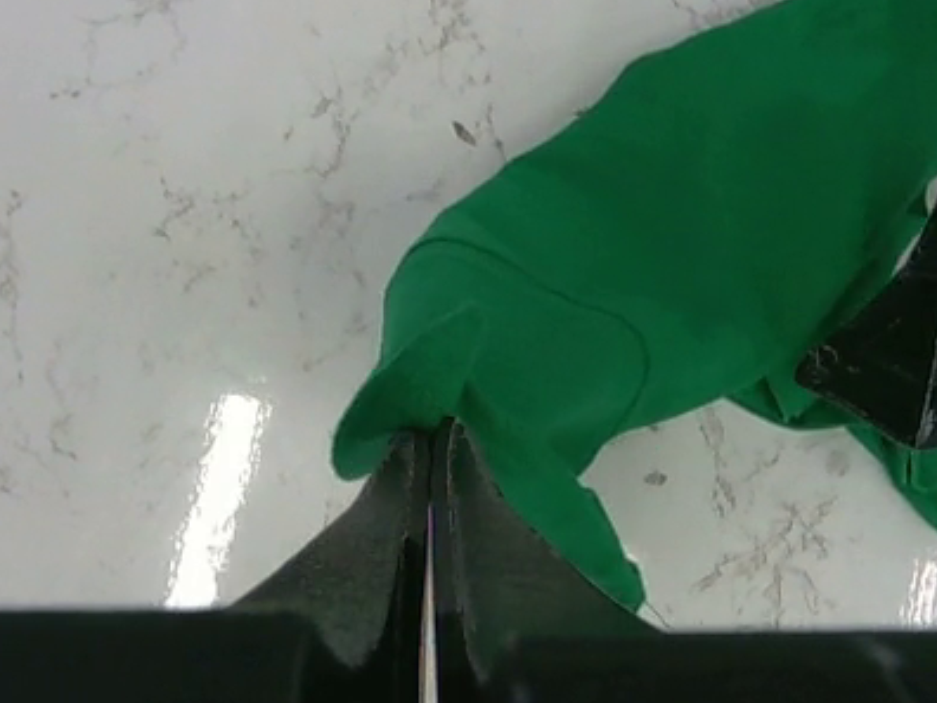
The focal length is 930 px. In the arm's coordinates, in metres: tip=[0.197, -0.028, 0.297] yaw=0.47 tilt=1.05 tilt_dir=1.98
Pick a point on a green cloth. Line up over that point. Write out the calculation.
Green cloth: at (651, 266)
Where the gripper would land: (379, 480)
Gap right in the image ≈ 0.121 m
Gap up in the image ≈ 0.095 m
Image right, in the arm's axes = (cos(yaw), sin(yaw)) = (cos(0.47), sin(0.47)) = (0.892, 0.453)
Image up, in the arm's axes = (-sin(yaw), cos(yaw)) = (-0.453, 0.892)
Move = gap right · image right + gap up · image up = 0.121 · (0.892, 0.453) + 0.095 · (-0.453, 0.892) = (0.065, 0.140) m
New position = tip + move = (0.197, -0.028) + (0.065, 0.140) = (0.262, 0.112) m
Distance to move = √(0.065² + 0.140²) = 0.154 m
Lined up to begin with (within 0.02 m)? 0.154 ≥ 0.02, so no
